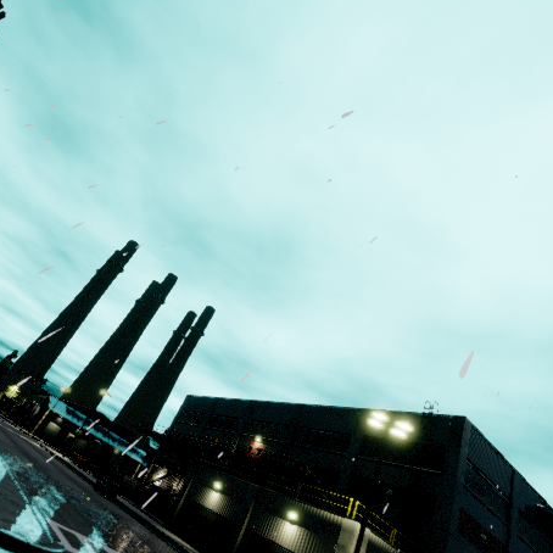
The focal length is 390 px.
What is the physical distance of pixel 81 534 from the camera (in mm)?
11577

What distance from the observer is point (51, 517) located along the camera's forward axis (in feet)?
38.0

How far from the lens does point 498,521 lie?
2892cm

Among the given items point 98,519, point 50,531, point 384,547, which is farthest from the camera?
point 384,547

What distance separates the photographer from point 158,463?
4848cm

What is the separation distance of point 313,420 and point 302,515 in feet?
51.9

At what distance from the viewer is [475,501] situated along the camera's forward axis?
90.1ft

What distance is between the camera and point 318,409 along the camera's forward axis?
126 feet

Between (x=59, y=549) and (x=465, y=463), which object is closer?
(x=59, y=549)

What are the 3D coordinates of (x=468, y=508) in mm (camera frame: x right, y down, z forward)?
(12444, 15374, 26692)

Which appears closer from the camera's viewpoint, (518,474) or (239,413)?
(518,474)

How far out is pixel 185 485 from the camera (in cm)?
3058

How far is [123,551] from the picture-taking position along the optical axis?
41.9 ft

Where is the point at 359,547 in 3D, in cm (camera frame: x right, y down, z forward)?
(372, 1254, 1820)

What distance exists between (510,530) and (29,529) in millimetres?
33438

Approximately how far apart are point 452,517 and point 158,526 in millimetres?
19435

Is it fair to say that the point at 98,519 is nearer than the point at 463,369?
No

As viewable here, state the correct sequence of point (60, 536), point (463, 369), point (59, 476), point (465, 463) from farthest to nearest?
point (465, 463) → point (59, 476) → point (60, 536) → point (463, 369)

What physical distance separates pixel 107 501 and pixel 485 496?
2718 cm

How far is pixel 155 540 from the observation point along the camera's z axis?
2077 cm

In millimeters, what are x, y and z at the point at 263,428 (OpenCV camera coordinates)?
(-1664, 16544, 42103)

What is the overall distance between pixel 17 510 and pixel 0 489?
6.01 feet

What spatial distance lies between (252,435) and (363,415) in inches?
553
